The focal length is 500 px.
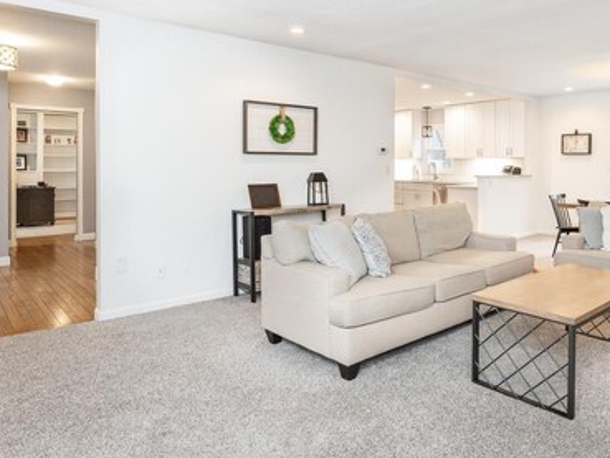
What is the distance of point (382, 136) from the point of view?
5.97 meters

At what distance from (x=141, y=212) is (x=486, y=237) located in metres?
3.05

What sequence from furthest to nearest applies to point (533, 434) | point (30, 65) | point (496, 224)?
point (496, 224) > point (30, 65) > point (533, 434)

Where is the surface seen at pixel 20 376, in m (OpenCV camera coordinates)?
(-1.63, 0.84, 3.28)

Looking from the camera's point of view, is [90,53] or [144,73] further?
[90,53]

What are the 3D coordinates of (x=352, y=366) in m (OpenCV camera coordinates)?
(0.29, 0.79, 2.96)

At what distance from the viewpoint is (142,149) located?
4.46 meters

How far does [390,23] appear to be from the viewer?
4105 millimetres

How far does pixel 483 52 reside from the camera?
5025 mm

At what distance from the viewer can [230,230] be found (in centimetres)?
499

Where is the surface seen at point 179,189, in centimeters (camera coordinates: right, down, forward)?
(-110, -37, 468)

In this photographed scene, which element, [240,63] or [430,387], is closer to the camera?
[430,387]

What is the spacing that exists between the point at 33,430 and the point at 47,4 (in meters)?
2.99

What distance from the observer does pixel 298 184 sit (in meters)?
5.40

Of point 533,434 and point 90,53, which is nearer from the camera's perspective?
point 533,434

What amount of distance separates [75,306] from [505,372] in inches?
147

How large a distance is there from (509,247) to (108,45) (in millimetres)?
3798

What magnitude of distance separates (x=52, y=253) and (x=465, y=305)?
6215mm

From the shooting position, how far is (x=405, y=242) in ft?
13.1

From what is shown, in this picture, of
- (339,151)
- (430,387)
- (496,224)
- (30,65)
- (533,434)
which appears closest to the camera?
(533,434)

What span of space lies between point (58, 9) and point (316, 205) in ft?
9.02

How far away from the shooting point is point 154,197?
4564 mm

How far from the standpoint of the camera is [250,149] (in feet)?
16.4
